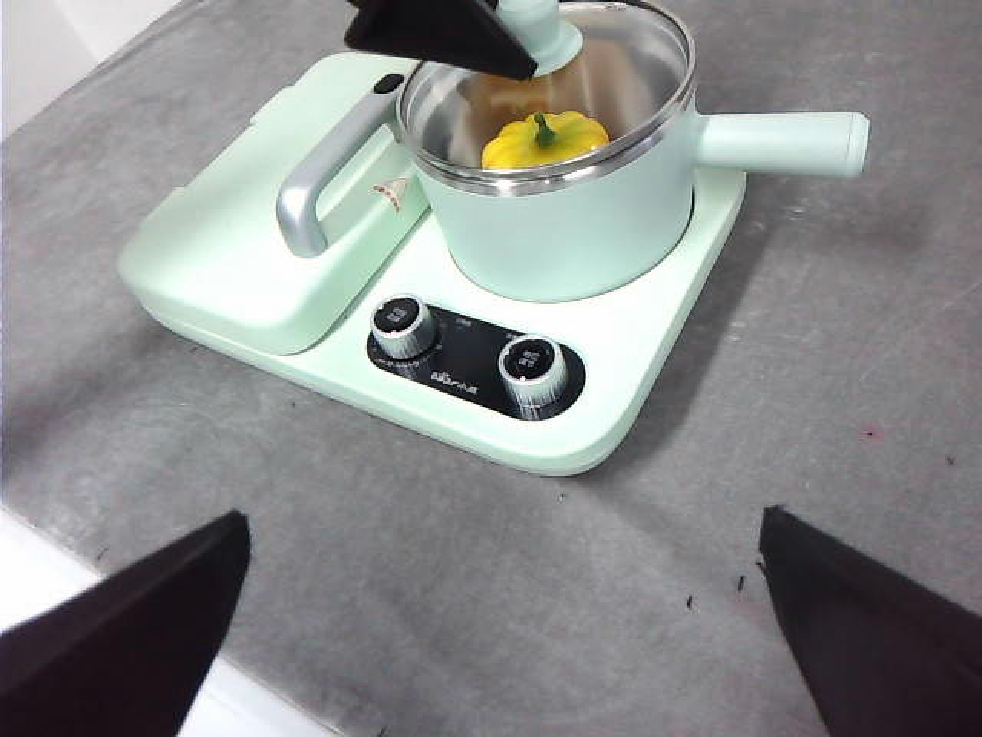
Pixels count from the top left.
Question: How far is the lid at (629, 80) displaced sideways from the gripper fingers (centimeters)? Write numbers in words.
Answer: seven centimetres right

Question: How far is it, along the gripper's heading, from the fingertips to the lid at (629, 80) (centimeters)? Write numbers in words.
Answer: thirty-one centimetres

